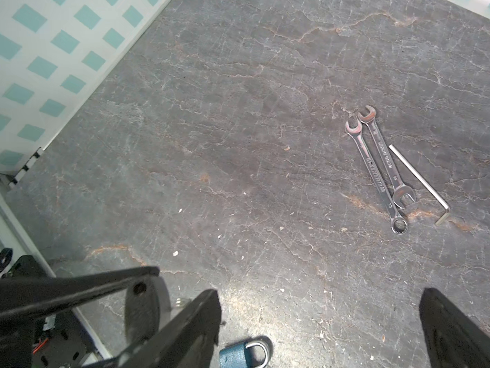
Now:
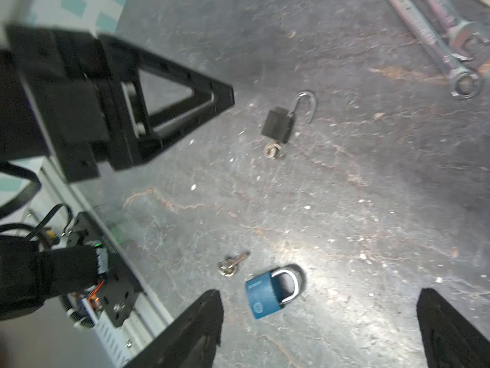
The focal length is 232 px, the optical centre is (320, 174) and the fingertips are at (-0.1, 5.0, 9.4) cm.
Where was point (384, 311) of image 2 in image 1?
out of view
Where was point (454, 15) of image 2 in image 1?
[397, 176]
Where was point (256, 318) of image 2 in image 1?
out of view
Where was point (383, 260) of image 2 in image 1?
[336, 340]
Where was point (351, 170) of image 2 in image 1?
[320, 266]
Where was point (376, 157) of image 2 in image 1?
[339, 260]
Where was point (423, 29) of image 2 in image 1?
[378, 179]
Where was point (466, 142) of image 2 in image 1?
[397, 262]
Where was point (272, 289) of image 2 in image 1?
[245, 359]
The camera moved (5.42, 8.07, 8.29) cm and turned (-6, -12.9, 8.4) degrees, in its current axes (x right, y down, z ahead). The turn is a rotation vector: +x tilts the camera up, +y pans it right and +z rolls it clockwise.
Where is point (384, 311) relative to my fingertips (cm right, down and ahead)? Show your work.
In image 1: out of view, so can't triangulate
Depth ≈ 20.6 cm
Right of the camera ≈ 5.7 cm
Down from the camera ≈ 11.5 cm
From the fingertips = (right, down, depth) − fingertips = (5.7, 11.5, 20.6) − (-0.1, 5.0, 9.4) = (5.8, 6.5, 11.2) cm
Between the fingers? no
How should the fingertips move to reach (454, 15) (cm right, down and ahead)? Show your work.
In image 1: (397, 176)
Lens distortion: small, but non-square pixels can throw off triangulation
Depth ≈ 20.0 cm
Right of the camera ≈ 11.6 cm
Down from the camera ≈ -12.8 cm
From the fingertips = (right, down, depth) − fingertips = (11.6, -12.8, 20.0) − (-0.1, 5.0, 9.4) = (11.7, -17.8, 10.6) cm
Between the fingers? no
